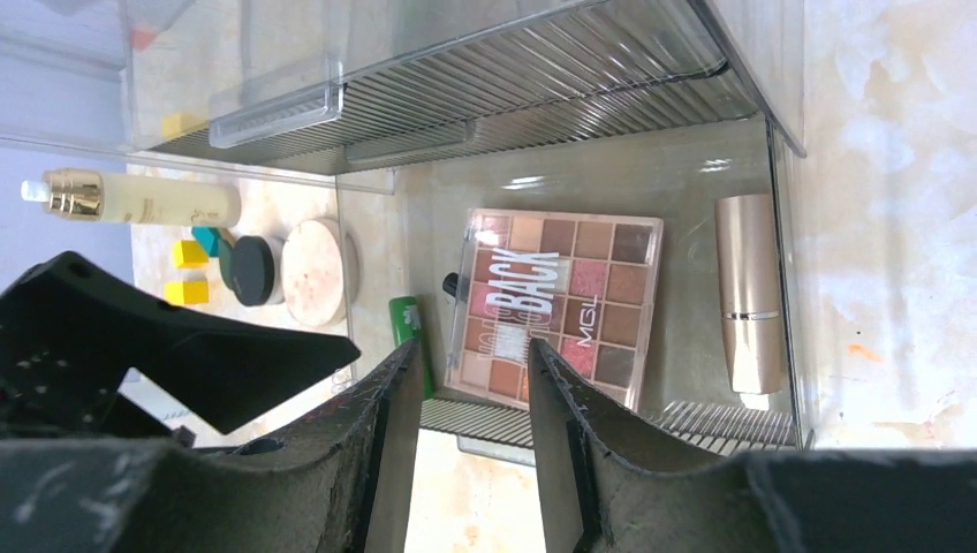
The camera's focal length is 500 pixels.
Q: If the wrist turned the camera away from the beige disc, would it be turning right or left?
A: Right
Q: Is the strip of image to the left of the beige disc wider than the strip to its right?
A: No
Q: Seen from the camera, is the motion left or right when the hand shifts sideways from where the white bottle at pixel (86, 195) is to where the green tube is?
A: Right
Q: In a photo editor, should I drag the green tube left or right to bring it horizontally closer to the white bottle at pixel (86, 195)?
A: Left
